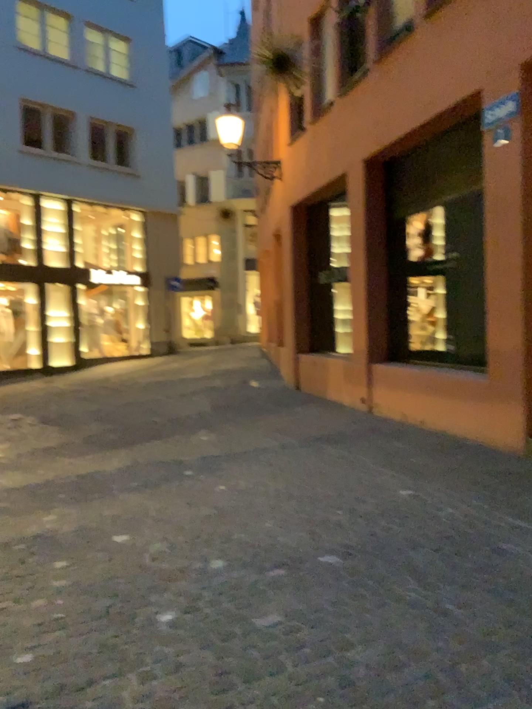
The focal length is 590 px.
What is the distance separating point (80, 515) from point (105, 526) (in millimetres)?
408

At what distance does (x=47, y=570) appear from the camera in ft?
11.0

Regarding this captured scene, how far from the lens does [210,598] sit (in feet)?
9.33

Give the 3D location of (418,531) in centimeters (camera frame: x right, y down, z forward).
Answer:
(90, 108, 347)

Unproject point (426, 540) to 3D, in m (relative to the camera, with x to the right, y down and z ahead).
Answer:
(0.91, 1.09, 3.35)

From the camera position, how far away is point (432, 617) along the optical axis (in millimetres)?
2510

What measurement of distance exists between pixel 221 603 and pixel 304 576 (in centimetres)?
47

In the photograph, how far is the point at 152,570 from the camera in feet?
10.6

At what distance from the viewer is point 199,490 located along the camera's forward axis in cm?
473

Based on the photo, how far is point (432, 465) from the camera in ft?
16.1

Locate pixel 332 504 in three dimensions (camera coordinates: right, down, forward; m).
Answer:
(0.47, 1.09, 4.10)

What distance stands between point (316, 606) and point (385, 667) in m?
0.54

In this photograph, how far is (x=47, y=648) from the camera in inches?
99.4

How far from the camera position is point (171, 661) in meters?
2.34

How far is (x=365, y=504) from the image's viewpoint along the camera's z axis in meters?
4.04
